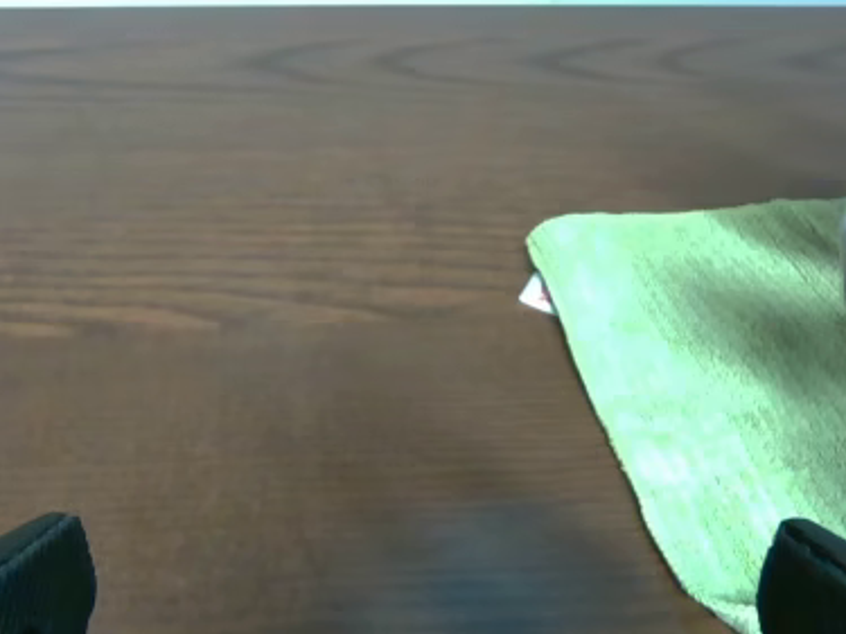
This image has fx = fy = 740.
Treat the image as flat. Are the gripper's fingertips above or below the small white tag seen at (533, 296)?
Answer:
below
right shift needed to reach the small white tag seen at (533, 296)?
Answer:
yes
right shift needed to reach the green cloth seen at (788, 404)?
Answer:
yes
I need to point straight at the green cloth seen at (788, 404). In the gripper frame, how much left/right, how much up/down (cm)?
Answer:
right 15.2, then down 10.0
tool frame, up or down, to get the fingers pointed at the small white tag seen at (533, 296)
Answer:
down
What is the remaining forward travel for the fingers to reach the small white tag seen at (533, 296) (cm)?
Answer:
23.6
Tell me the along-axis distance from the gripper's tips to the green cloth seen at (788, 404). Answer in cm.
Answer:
18.0
